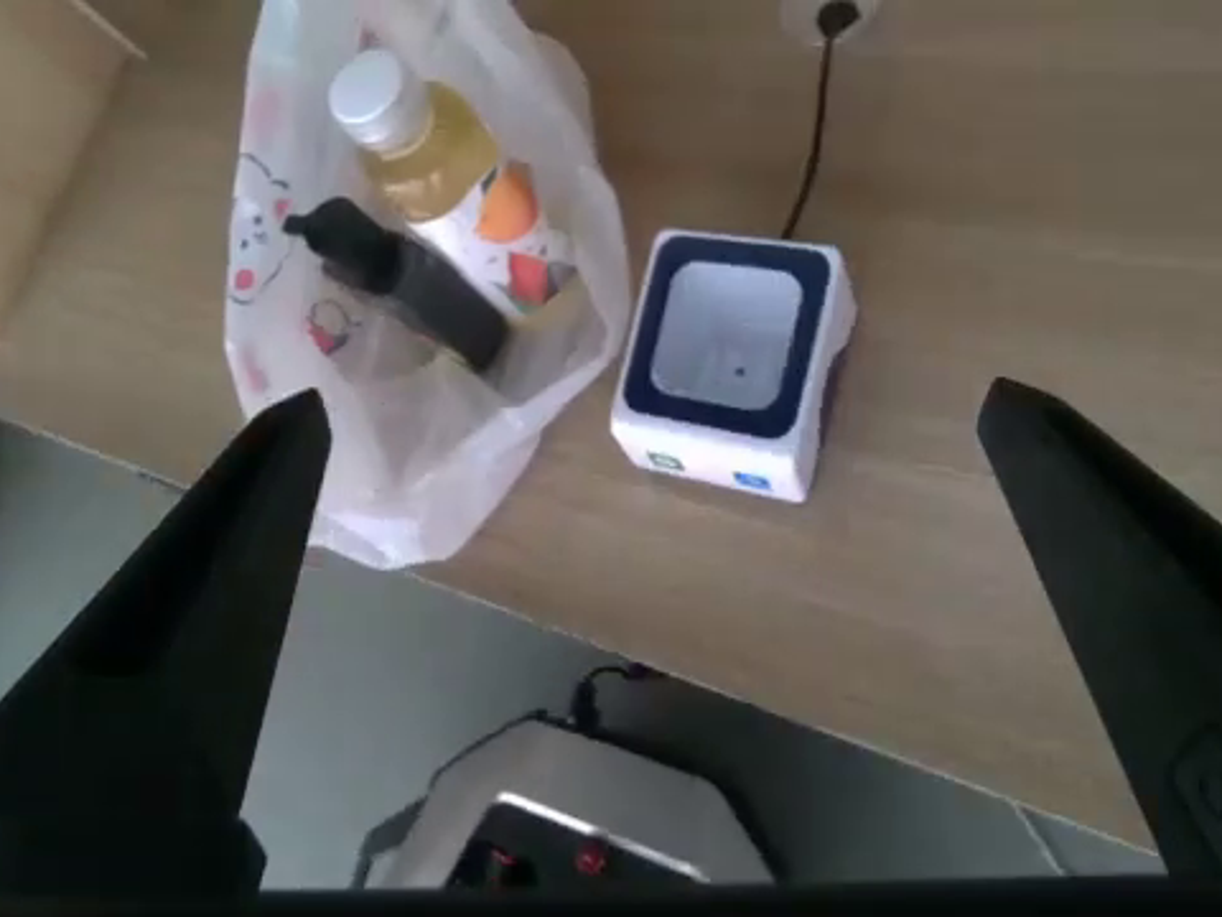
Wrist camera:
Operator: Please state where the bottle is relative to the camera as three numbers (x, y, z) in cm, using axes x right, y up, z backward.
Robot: (-6.7, 13.0, -37.9)
